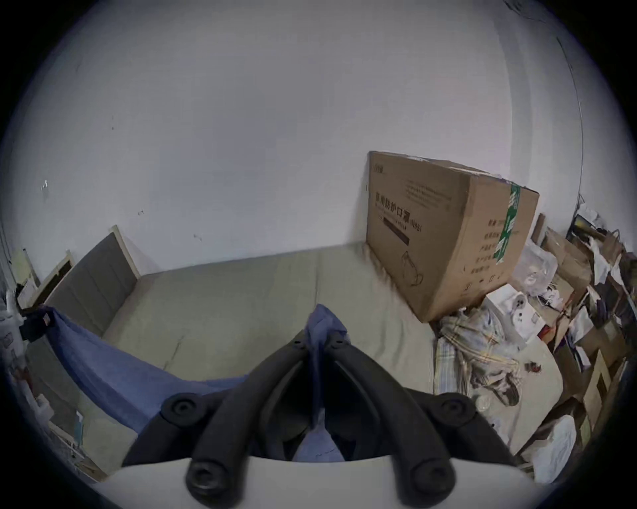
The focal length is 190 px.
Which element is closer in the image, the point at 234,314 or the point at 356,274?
the point at 234,314

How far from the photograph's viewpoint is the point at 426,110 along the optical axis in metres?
0.69

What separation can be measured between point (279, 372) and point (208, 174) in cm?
92.6

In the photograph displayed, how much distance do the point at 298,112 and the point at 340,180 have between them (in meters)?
0.38

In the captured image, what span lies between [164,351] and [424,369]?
86.7 centimetres

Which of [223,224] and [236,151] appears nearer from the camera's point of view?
[236,151]

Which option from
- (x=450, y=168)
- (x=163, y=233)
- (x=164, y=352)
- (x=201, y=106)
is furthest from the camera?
(x=163, y=233)

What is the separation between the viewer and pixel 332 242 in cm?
102.7

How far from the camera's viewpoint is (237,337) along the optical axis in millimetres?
561

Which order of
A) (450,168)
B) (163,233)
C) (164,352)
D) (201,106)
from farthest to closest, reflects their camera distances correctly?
1. (163,233)
2. (201,106)
3. (164,352)
4. (450,168)

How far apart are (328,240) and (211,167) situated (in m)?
0.70

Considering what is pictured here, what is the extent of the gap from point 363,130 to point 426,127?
0.37 metres

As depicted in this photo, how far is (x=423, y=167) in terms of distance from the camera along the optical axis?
469 mm

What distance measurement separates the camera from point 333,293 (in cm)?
72.5

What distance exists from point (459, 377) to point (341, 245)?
2.738 ft

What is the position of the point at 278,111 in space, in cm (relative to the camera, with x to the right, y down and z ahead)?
(-17.2, -61.6, 64.6)

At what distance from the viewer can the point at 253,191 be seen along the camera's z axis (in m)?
0.81

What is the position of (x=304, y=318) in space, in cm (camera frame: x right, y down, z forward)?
(-4.7, 21.9, 62.6)

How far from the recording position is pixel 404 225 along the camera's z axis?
643 mm

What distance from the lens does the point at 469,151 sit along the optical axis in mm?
808

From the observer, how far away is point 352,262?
0.89m

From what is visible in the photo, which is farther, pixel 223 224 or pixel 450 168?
pixel 223 224

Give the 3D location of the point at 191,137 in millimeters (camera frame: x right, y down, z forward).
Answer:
(-574, -532, 615)
